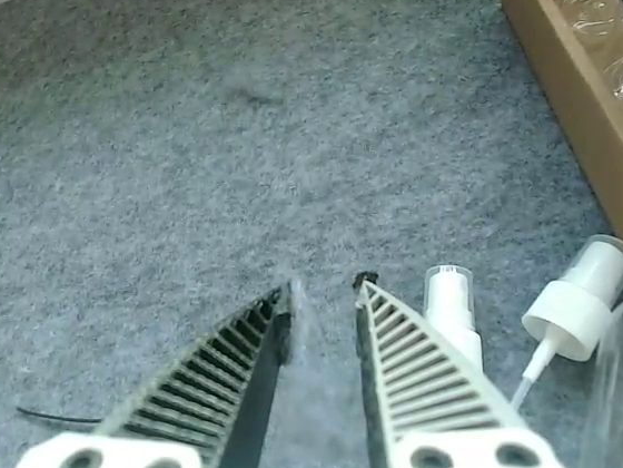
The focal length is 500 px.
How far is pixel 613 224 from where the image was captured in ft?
0.609

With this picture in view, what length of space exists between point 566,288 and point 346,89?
0.488 ft

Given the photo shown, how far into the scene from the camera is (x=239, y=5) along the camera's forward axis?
0.324 m

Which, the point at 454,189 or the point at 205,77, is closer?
the point at 454,189

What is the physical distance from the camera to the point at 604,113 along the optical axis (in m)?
0.169

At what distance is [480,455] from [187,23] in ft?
1.070

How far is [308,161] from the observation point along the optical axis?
0.816 feet

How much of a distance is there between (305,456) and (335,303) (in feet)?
0.193

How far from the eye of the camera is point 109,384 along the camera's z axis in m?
0.223

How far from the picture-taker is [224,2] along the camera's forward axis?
1.082ft

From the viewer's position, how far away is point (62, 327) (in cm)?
24.6

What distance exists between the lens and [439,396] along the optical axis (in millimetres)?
91

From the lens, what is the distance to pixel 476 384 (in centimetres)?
9.1

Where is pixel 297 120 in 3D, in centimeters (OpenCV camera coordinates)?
(-0.7, -6.0, 26.3)

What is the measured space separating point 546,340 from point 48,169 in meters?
0.283

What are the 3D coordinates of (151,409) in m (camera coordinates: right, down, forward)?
(-0.027, 0.030, 0.086)

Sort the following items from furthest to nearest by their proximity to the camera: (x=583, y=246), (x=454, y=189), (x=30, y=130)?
(x=30, y=130), (x=454, y=189), (x=583, y=246)

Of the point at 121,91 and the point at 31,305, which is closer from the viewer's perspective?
the point at 31,305

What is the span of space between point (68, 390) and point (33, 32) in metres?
0.292

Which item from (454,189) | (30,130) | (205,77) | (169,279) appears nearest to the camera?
(454,189)

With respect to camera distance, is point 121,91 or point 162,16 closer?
point 121,91

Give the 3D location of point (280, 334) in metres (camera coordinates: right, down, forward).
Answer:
(-0.008, 0.025, 0.124)

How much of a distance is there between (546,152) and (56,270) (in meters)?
0.246
